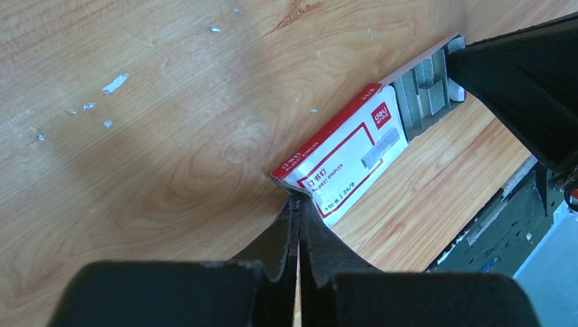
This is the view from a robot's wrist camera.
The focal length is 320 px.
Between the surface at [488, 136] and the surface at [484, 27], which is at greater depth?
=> The surface at [488, 136].
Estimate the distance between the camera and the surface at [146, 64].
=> 10.7 cm.
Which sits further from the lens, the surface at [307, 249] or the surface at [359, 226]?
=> The surface at [359, 226].
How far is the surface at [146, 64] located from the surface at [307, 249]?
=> 7.9 cm.
